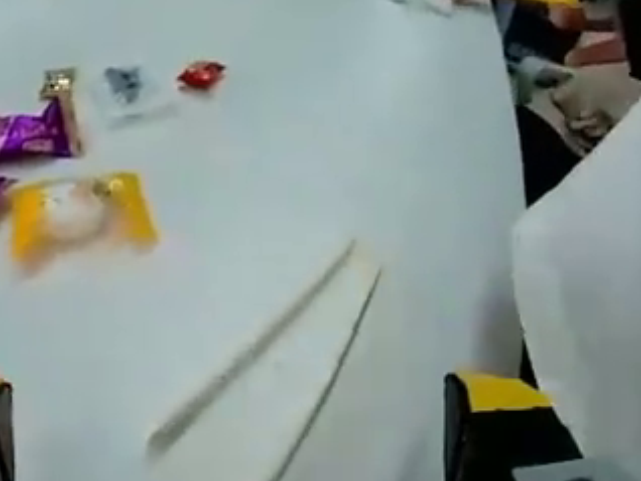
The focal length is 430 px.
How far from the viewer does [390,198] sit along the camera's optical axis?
259 mm

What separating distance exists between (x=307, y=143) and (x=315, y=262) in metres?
0.100

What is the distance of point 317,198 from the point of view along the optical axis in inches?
9.65

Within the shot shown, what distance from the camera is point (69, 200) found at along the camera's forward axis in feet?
0.578

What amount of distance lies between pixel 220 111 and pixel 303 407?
0.692 feet

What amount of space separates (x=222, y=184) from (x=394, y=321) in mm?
121

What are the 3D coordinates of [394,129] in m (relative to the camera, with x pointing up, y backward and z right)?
(0.082, -0.317, 0.058)

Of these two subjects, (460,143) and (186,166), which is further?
(460,143)

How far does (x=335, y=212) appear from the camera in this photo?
9.48 inches

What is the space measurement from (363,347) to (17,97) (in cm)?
29.9

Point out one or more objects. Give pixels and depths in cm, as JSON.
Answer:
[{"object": "yellow packet", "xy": [79, 214], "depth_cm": 17.8}, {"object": "white table", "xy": [371, 129], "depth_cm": 30.9}]

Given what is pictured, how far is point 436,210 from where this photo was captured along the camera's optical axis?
0.262 meters

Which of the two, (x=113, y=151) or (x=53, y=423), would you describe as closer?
(x=53, y=423)

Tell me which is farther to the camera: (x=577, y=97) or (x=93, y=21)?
(x=577, y=97)

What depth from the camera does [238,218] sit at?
0.221 m

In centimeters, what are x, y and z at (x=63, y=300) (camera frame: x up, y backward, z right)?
(-3.0, -16.2, -11.1)

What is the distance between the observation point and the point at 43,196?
177 mm

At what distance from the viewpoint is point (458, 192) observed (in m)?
0.281
